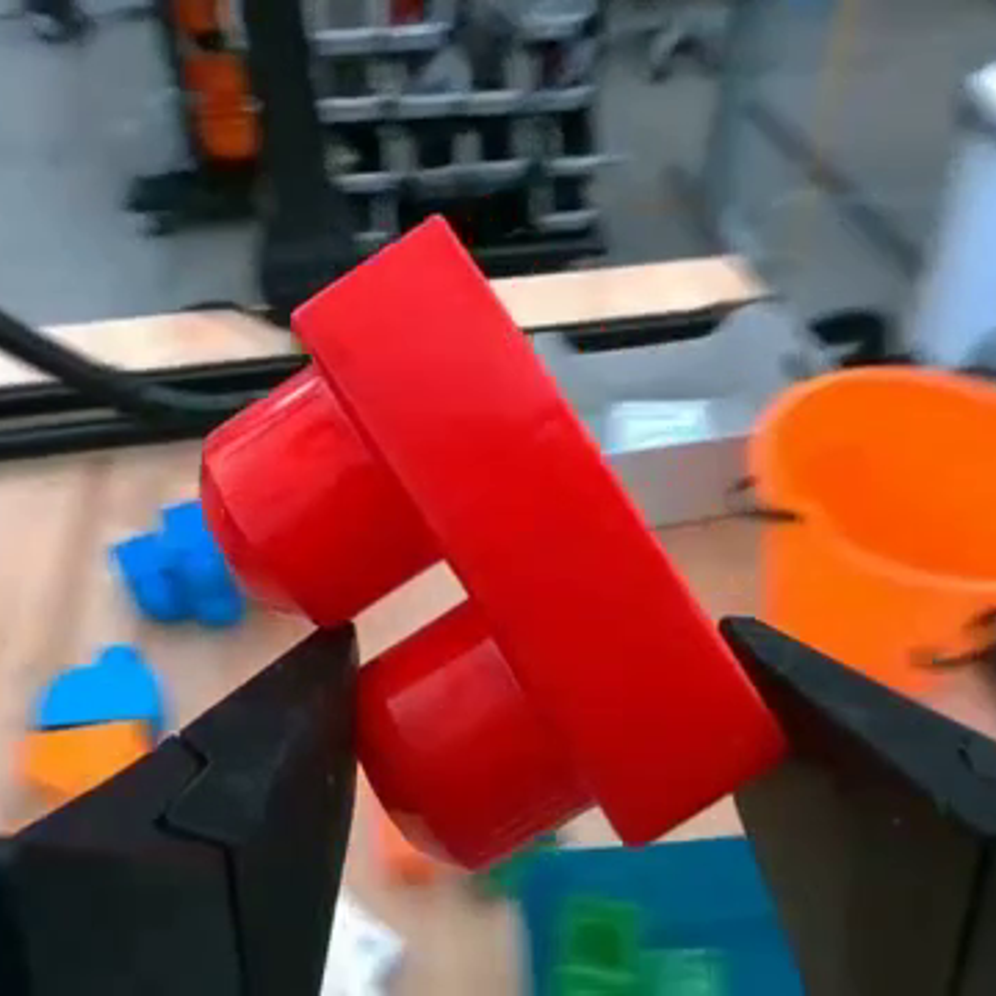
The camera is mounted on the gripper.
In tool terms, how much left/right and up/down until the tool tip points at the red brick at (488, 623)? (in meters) left 0.007 meters, up 0.014 meters
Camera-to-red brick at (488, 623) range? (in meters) ~0.087 meters
